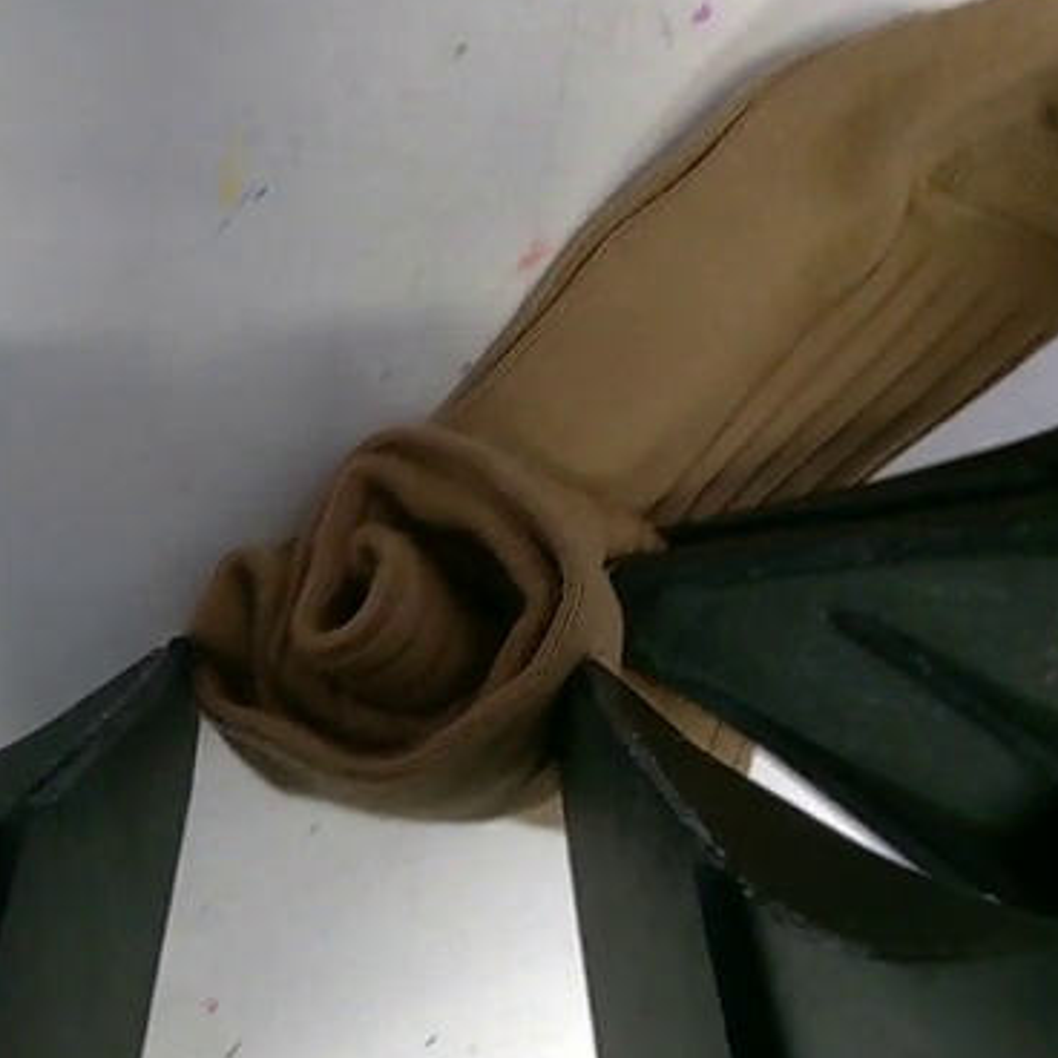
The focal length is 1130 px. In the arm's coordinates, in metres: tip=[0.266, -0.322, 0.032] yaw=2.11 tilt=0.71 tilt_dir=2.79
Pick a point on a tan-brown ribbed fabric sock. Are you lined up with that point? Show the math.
Tan-brown ribbed fabric sock: at (389, 654)
Where the gripper would land if lowered straight down: (376, 678)
Error right in the image: about -0.001 m
Error up in the image: about 0.008 m
Image right, in the arm's axes = (cos(yaw), sin(yaw)) = (cos(2.11), sin(2.11)) = (-0.513, 0.858)
Image up, in the arm's axes = (-sin(yaw), cos(yaw)) = (-0.858, -0.513)
Move = error right * image right + error up * image up = -0.001 * (-0.513, 0.858) + 0.008 * (-0.858, -0.513) = (-0.006, -0.005) m
New position = tip + move = (0.266, -0.322) + (-0.006, -0.005) = (0.260, -0.327) m
Length of the move = sqrt((-0.006)^2 + (-0.005)^2) = 0.008 m
Lined up (within 0.02 m)? 0.008 < 0.02, so yes
